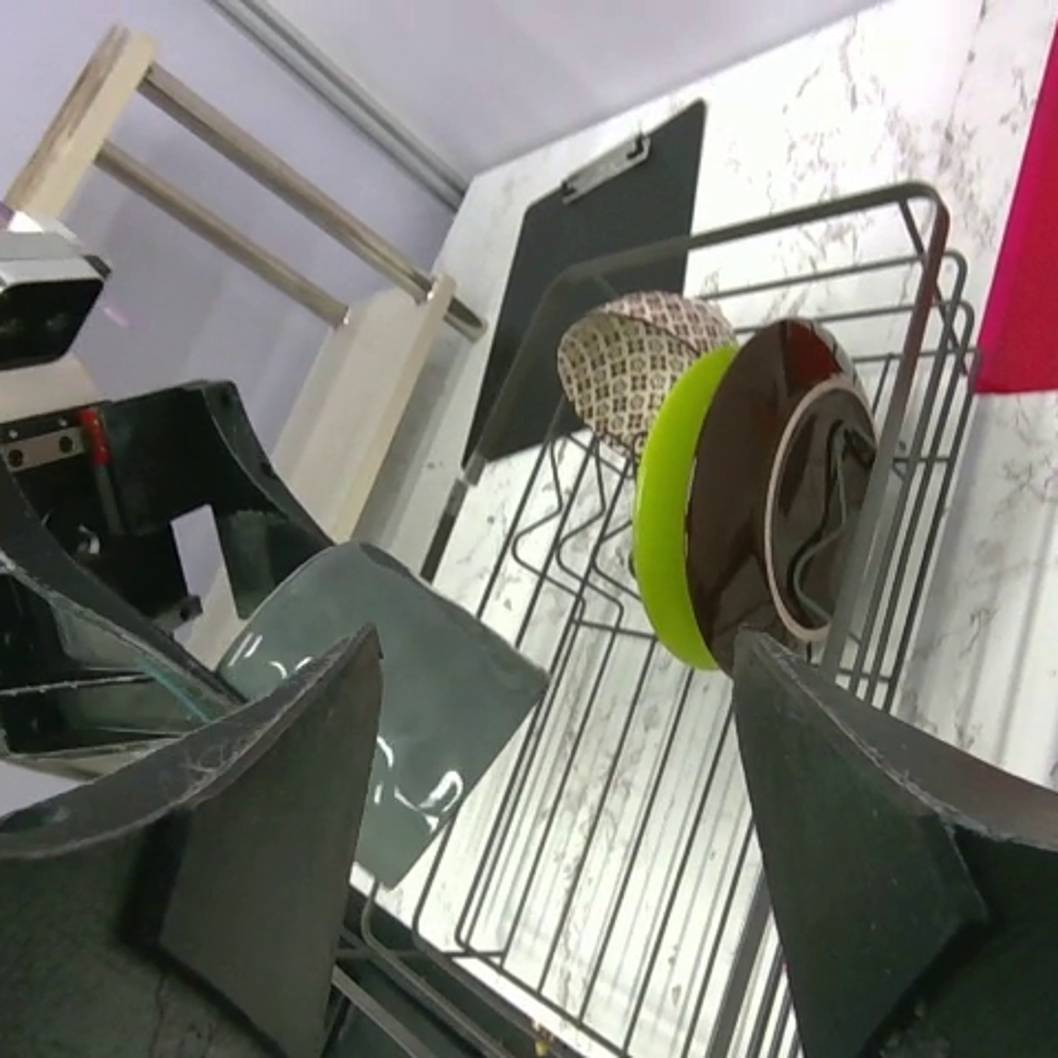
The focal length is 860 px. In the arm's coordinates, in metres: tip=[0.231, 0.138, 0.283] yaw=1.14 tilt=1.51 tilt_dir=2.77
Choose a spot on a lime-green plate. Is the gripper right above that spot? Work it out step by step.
Lime-green plate: pixel (666, 463)
Going straight down, the gripper lands at: (1051, 906)
Offset right in the picture ≈ -0.056 m
Offset up in the picture ≈ 0.154 m
Picture right, in the arm's axes = (cos(yaw), sin(yaw)) = (cos(1.14), sin(1.14)) = (0.418, 0.909)
Picture up, in the arm's axes = (-sin(yaw), cos(yaw)) = (-0.909, 0.418)
Move = offset right × picture right + offset up × picture up = -0.056 × (0.418, 0.909) + 0.154 × (-0.909, 0.418) = (-0.163, 0.013) m
New position = tip + move = (0.231, 0.138) + (-0.163, 0.013) = (0.068, 0.151) m
Distance to move = √((-0.163)² + 0.013²) = 0.164 m
Lined up (within 0.02 m)? 0.164 ≥ 0.02, so no
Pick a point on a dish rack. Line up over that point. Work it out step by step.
Dish rack: pixel (594, 887)
Going straight down, the gripper lands at: (1051, 906)
Offset right in the picture ≈ -0.221 m
Offset up in the picture ≈ 0.043 m
Picture right, in the arm's axes = (cos(yaw), sin(yaw)) = (cos(1.14), sin(1.14)) = (0.418, 0.909)
Picture up, in the arm's axes = (-sin(yaw), cos(yaw)) = (-0.909, 0.418)
Move = offset right × picture right + offset up × picture up = -0.221 × (0.418, 0.909) + 0.043 × (-0.909, 0.418) = (-0.131, -0.183) m
New position = tip + move = (0.231, 0.138) + (-0.131, -0.183) = (0.100, -0.045) m
Distance to move = √((-0.131)² + (-0.183)²) = 0.225 m
Lined up before moving (within 0.02 m)? 0.225 ≥ 0.02, so no
